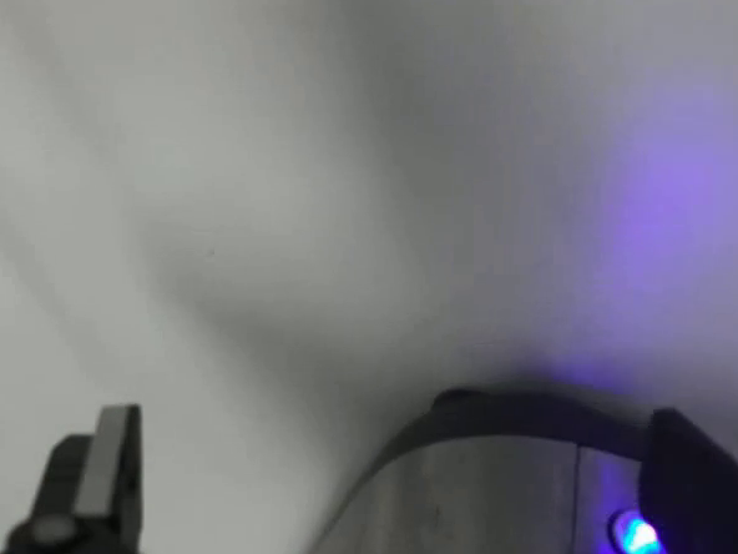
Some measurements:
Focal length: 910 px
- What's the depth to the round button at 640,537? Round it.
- The depth is 18 centimetres.
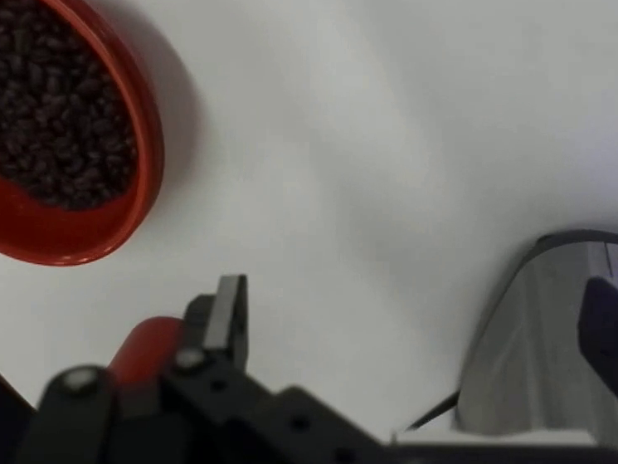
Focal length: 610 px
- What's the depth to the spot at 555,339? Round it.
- The depth is 27 centimetres.
